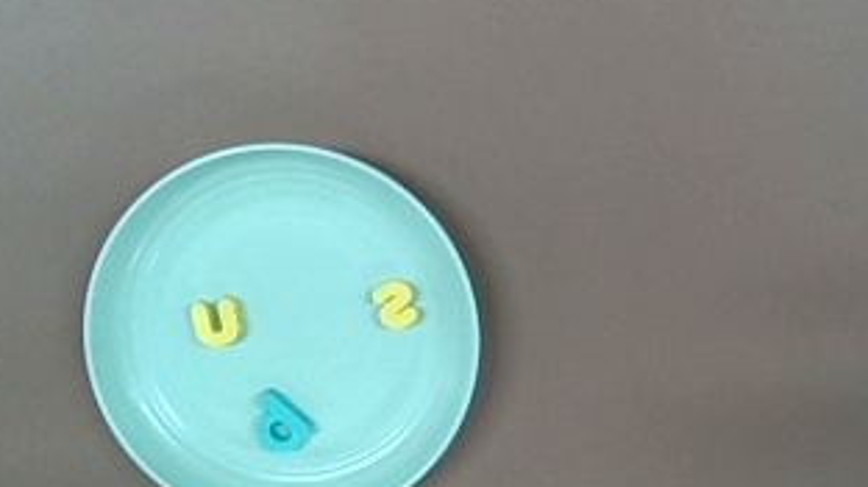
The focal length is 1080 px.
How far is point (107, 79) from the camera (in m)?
0.548
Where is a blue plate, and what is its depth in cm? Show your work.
Pixel: (282, 307)
Endpoints: (84, 336), (479, 336)
Span in the image = 479 - 84 = 395 px
Real span ~ 20.0 cm
Distance = focal length * real span / span in the image = 1080 * 20.0 / 395 = 54.7 cm
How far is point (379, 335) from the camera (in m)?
0.558
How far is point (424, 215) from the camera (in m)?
0.531
